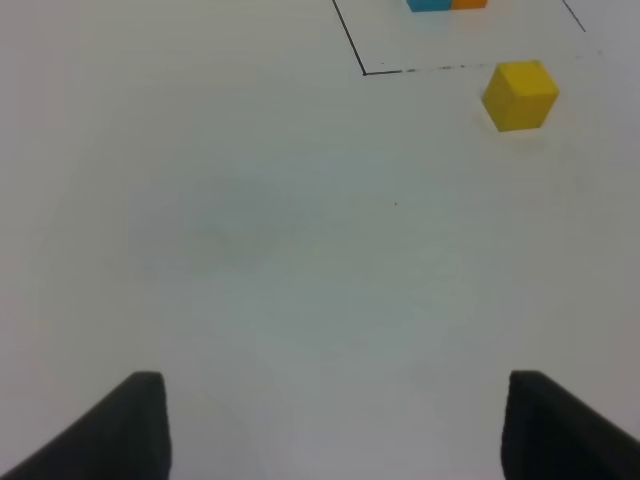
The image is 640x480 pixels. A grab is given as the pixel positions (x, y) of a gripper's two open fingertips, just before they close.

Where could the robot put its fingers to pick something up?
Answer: [[464, 88], [568, 121]]

